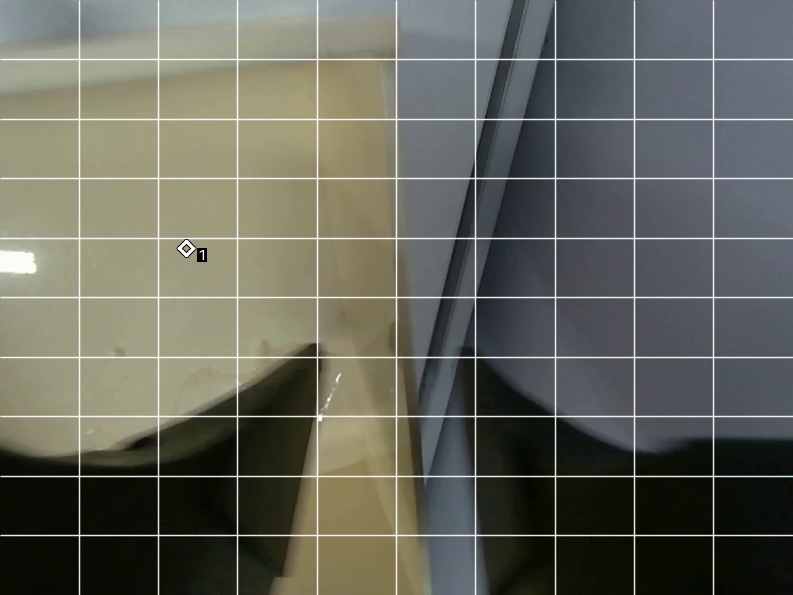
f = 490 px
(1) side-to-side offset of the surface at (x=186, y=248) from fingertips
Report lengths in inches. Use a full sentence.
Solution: Taken left-right from the claw, the surface at (x=186, y=248) is located 2.2 inches left.
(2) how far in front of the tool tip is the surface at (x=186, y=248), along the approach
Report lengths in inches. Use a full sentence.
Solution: The gripper's remaining advance to be level with the surface at (x=186, y=248) is 0.6 inches.
